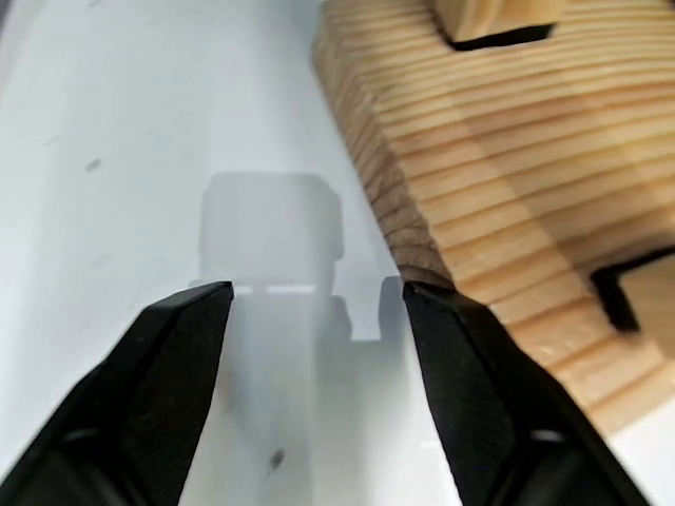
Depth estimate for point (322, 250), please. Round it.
Roughly 12 cm
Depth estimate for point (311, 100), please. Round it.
Roughly 15 cm
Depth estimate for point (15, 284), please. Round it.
Roughly 11 cm
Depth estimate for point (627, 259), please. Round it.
Roughly 10 cm
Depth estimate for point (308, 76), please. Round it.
Roughly 15 cm
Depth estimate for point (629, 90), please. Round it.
Roughly 12 cm
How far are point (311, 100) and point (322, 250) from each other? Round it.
Roughly 7 cm
